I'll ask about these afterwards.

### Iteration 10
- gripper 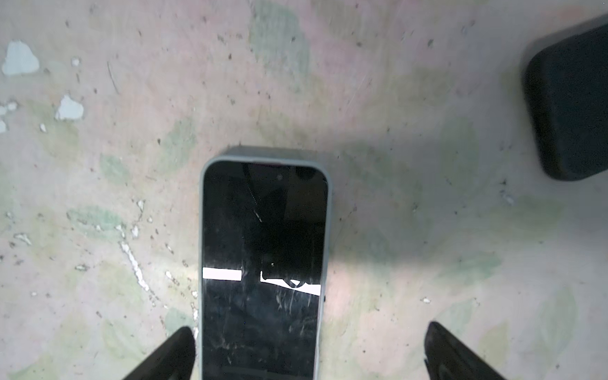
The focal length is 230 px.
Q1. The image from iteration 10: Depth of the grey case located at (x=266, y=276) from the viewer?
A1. 0.137 m


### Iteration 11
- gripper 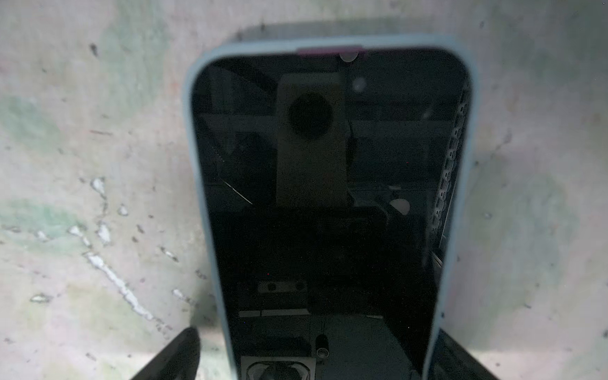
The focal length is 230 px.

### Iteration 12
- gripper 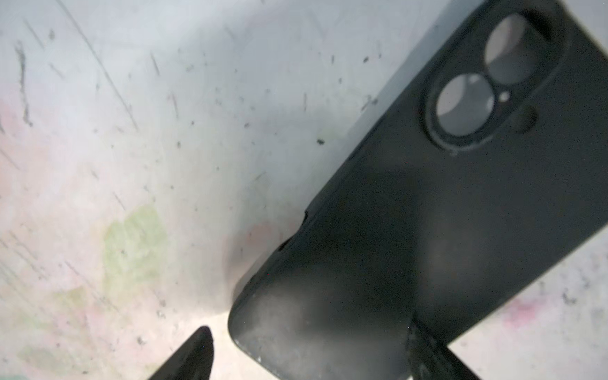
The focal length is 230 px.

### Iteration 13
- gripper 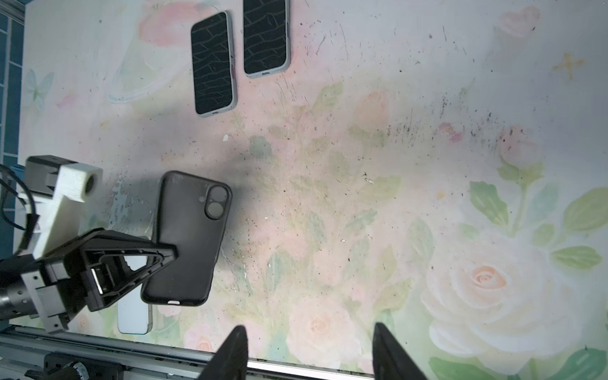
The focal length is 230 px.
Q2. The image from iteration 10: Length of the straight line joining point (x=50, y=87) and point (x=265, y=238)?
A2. 0.146 m

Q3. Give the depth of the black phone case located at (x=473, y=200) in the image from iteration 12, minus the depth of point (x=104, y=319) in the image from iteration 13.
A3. -0.336 m

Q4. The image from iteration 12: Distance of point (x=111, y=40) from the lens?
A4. 0.088 m

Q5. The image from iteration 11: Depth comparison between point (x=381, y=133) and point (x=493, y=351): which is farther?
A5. point (x=493, y=351)

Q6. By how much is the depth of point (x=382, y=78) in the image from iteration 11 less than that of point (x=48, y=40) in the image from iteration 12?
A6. 0.022 m

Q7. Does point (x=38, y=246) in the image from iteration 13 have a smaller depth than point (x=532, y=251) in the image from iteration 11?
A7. no

